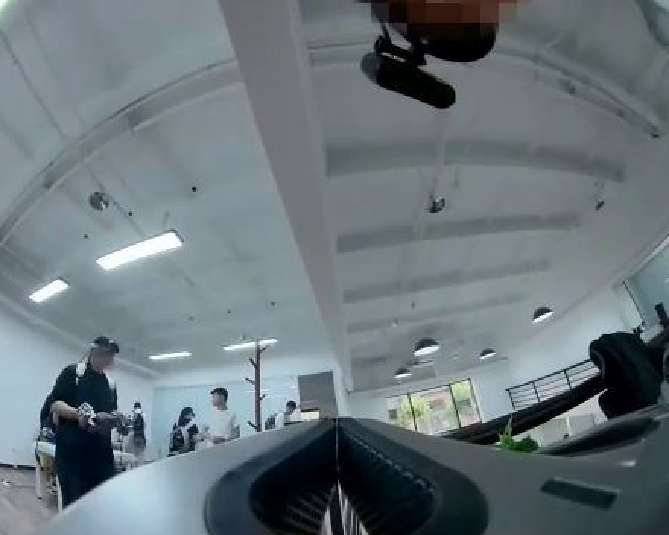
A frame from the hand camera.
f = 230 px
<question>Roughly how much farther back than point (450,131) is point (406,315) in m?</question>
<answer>3.23 meters</answer>
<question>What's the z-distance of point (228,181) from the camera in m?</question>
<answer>2.50 meters</answer>
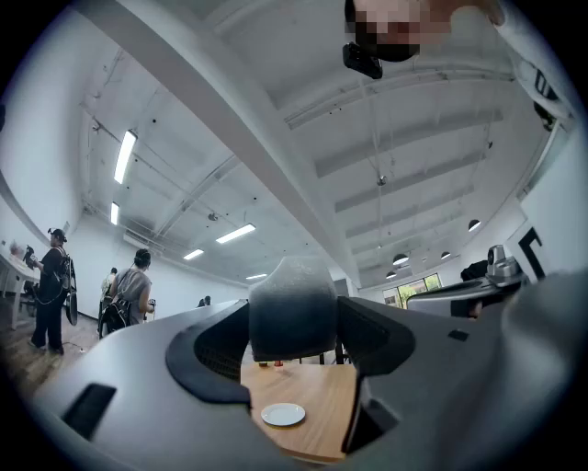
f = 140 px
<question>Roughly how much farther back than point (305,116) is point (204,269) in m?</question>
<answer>3.40 meters</answer>
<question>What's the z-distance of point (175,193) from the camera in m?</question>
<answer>2.54 meters</answer>
